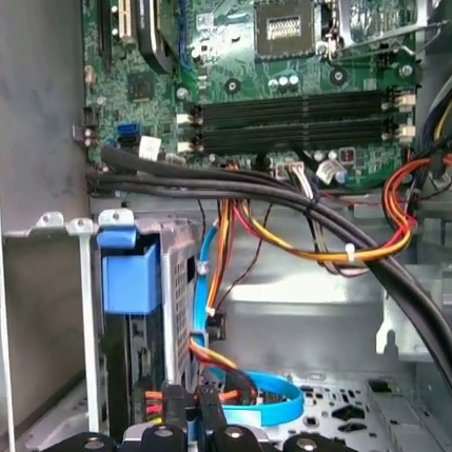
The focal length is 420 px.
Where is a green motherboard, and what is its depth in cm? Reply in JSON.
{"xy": [246, 43], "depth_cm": 31.1}
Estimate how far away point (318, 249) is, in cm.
26.2
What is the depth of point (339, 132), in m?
0.29
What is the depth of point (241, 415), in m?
0.17
